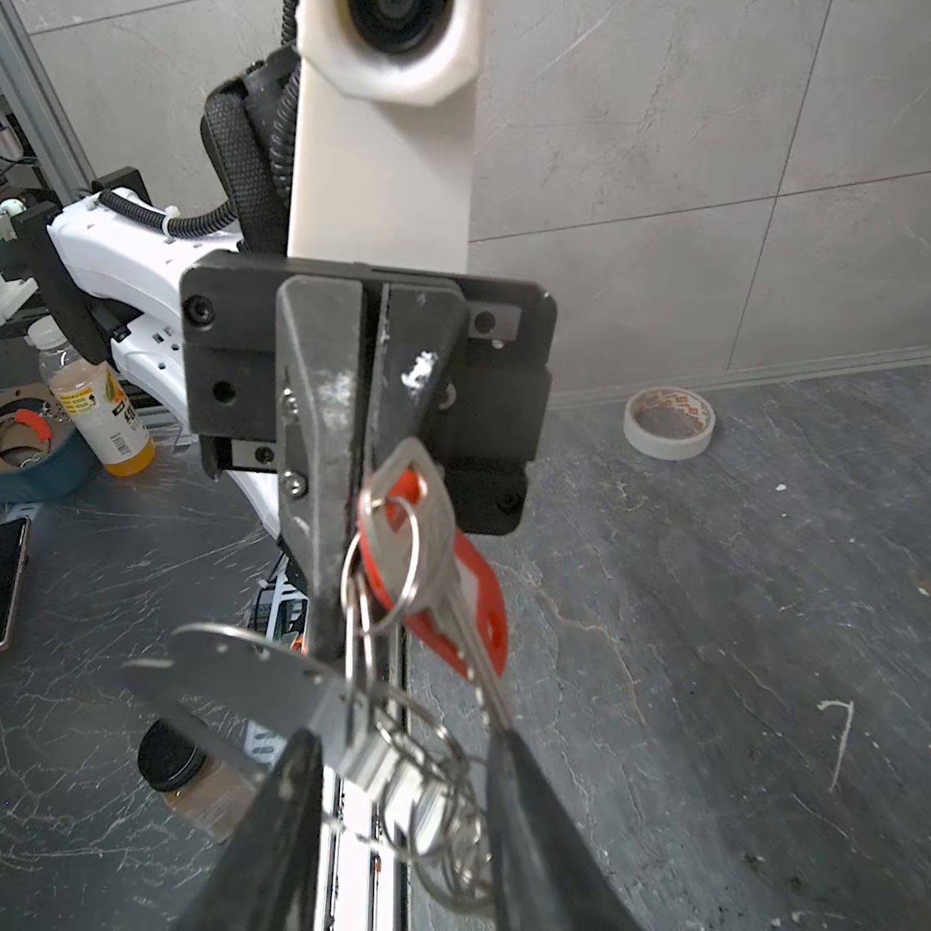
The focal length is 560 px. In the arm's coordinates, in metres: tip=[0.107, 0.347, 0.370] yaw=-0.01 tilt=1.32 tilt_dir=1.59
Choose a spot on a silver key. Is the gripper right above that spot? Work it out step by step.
Silver key: at (424, 531)
Where the gripper would land: (398, 753)
Gap right in the picture ≈ 0.008 m
Gap up in the picture ≈ 0.025 m
Picture right, in the arm's axes = (cos(yaw), sin(yaw)) = (cos(-0.01), sin(-0.01)) = (1.000, -0.010)
Picture up, in the arm's axes = (-sin(yaw), cos(yaw)) = (0.010, 1.000)
Move = gap right × picture right + gap up × picture up = 0.008 × (1.000, -0.010) + 0.025 × (0.010, 1.000) = (0.008, 0.025) m
Target = tip + move = (0.107, 0.347) + (0.008, 0.025) = (0.115, 0.372) m
Distance to move = √(0.008² + 0.025²) = 0.026 m
Lined up (within 0.02 m)? 0.026 ≥ 0.02, so no
